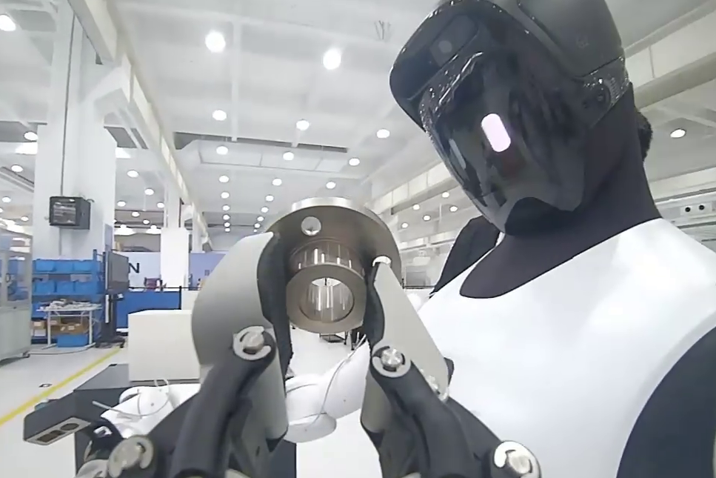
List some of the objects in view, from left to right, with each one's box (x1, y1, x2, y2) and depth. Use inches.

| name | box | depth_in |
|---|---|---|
| blue storage rack | [32, 250, 106, 346] | 224.0 |
| blue storage bin | [33, 259, 55, 273] | 211.9 |
| blue storage bin | [55, 333, 88, 348] | 231.5 |
| blue storage bin | [71, 260, 98, 273] | 221.5 |
| blue storage bin | [73, 281, 101, 296] | 223.5 |
| white box | [127, 310, 200, 381] | 49.6 |

